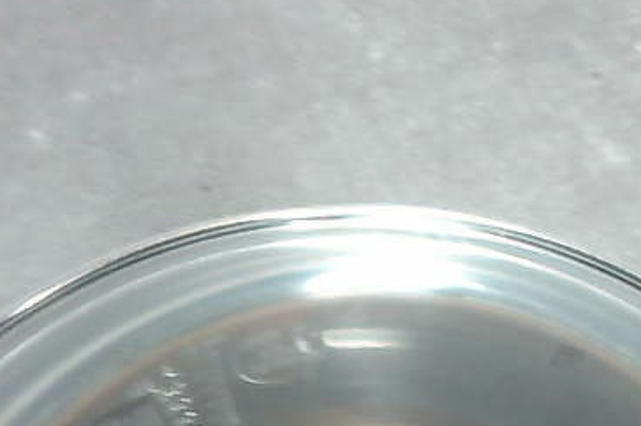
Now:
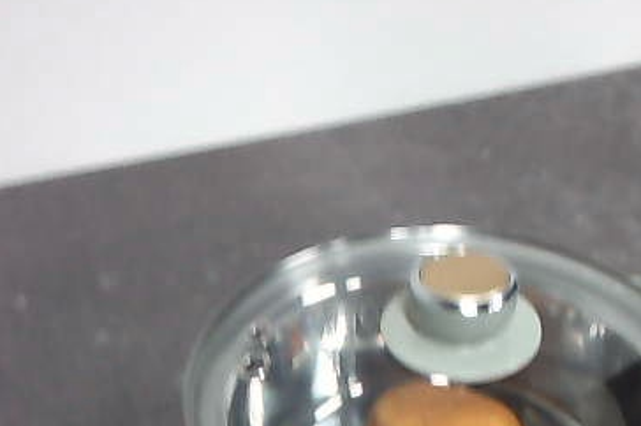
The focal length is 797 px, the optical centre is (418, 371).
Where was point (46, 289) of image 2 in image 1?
out of view
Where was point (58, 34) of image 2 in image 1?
out of view
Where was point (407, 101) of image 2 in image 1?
out of view
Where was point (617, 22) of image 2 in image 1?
out of view
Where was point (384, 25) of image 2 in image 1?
out of view
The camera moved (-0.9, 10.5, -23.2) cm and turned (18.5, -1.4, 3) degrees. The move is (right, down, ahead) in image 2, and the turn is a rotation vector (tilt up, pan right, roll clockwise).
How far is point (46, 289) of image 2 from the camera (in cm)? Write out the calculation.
Same point in image 1: out of view, so can't triangulate
Depth by eye ~ 63.9 cm
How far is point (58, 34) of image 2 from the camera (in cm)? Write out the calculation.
Same point in image 1: out of view, so can't triangulate
Depth by eye ~ 68.3 cm
